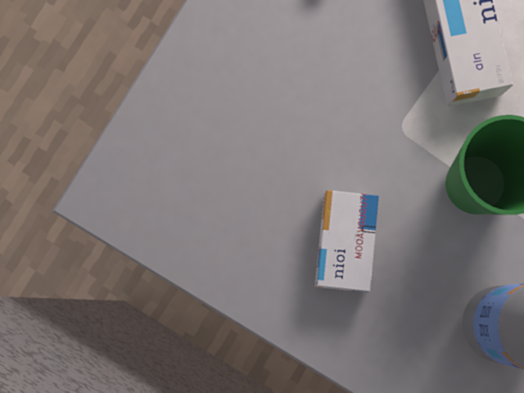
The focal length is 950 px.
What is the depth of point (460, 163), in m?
0.653
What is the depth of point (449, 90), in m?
0.745
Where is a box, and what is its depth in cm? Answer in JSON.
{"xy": [346, 241], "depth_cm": 72.2}
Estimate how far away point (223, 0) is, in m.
0.776
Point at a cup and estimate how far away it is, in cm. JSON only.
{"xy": [490, 169], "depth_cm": 75.6}
